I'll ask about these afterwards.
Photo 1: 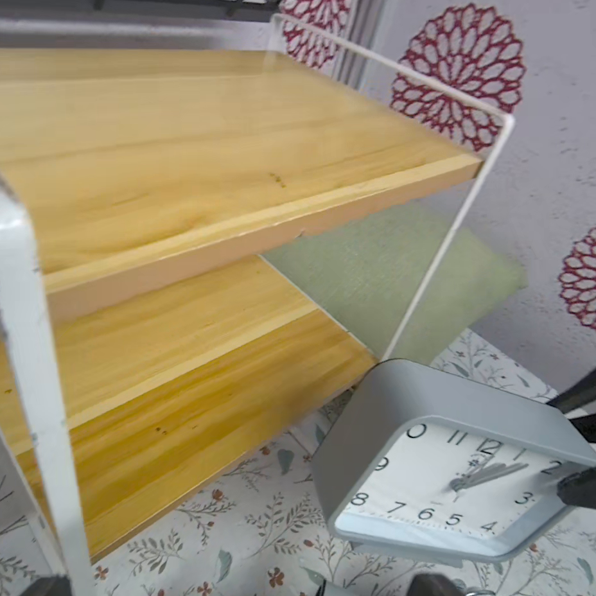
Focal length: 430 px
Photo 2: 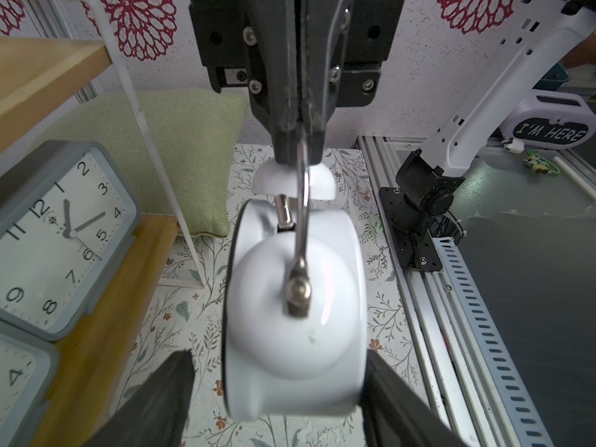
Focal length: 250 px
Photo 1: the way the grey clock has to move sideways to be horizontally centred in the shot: left.
